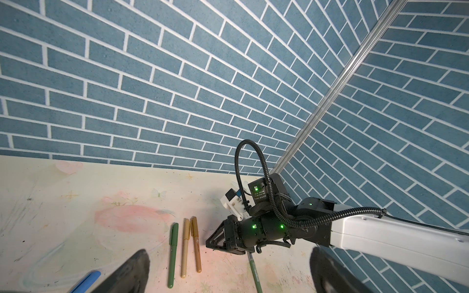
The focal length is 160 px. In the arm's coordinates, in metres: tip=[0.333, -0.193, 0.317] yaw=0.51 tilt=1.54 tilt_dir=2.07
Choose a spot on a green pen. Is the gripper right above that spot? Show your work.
Green pen: at (175, 230)
Spot straight below the gripper: below the picture
Offset right in the picture ≈ 0.002 m
Offset up in the picture ≈ 0.239 m
Picture right, in the arm's axes = (cos(yaw), sin(yaw)) = (cos(0.51), sin(0.51)) = (0.873, 0.488)
Picture up, in the arm's axes = (-sin(yaw), cos(yaw)) = (-0.488, 0.873)
Move = offset right × picture right + offset up × picture up = 0.002 × (0.873, 0.488) + 0.239 × (-0.488, 0.873) = (-0.115, 0.210) m
Goal = tip + move = (0.333, -0.193) + (-0.115, 0.210) = (0.218, 0.017) m
Distance to move = √((-0.115)² + 0.210²) = 0.239 m
Lined up (within 0.02 m)? 0.239 ≥ 0.02, so no
